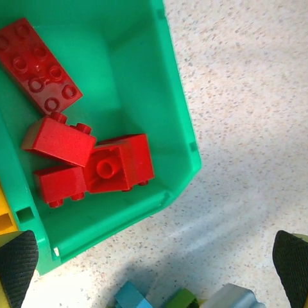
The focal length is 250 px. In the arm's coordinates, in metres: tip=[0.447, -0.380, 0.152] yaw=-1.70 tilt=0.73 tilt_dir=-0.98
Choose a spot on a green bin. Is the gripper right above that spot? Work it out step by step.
Green bin: pixel (138, 45)
Going straight down, the gripper lands at: (76, 198)
Offset right in the picture ~ 0.037 m
Offset up in the picture ~ 0.110 m
Picture right, in the arm's axes = (cos(yaw), sin(yaw)) = (cos(-1.70), sin(-1.70)) = (-0.129, -0.992)
Picture up, in the arm's axes = (-sin(yaw), cos(yaw)) = (0.992, -0.129)
Move = offset right * picture right + offset up * picture up = 0.037 * (-0.129, -0.992) + 0.110 * (0.992, -0.129) = (0.104, -0.051) m
New position = tip + move = (0.447, -0.380) + (0.104, -0.051) = (0.551, -0.431) m
Length of the move = sqrt(0.104**2 + (-0.051)**2) = 0.116 m
Lined up (within 0.02 m)? 0.116 >= 0.02, so no
